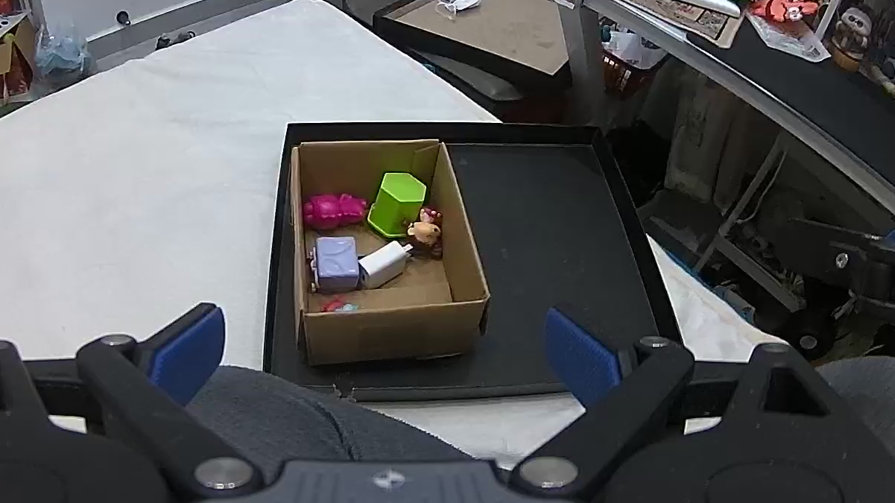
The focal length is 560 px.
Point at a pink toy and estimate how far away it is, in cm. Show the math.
Position in the image: (330, 210)
Opposite edges: (302, 212), (367, 212)
Apparent size = 367 − 302 = 65 px
True size ≈ 6.8 cm
Depth = focal length × true size / apparent size = 560 × 6.8 / 65 = 58.6 cm
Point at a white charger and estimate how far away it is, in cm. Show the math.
Position in the image: (383, 263)
Opposite edges: (360, 278), (411, 250)
Apparent size = √((411 − 360)² + (278 − 250)²) = 58 px
True size ≈ 5.7 cm
Depth = focal length × true size / apparent size = 560 × 5.7 / 58 = 55.0 cm
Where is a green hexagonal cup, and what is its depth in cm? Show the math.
Position in the image: (398, 203)
Opposite edges: (383, 237), (410, 173)
Apparent size = √((410 − 383)² + (237 − 173)²) = 69 px
True size ≈ 7.3 cm
Depth = focal length × true size / apparent size = 560 × 7.3 / 69 = 59.2 cm
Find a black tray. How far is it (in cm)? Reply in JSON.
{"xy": [548, 240], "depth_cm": 61.6}
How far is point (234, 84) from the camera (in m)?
0.805
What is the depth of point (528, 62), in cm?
92.1
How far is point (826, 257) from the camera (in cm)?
14.4
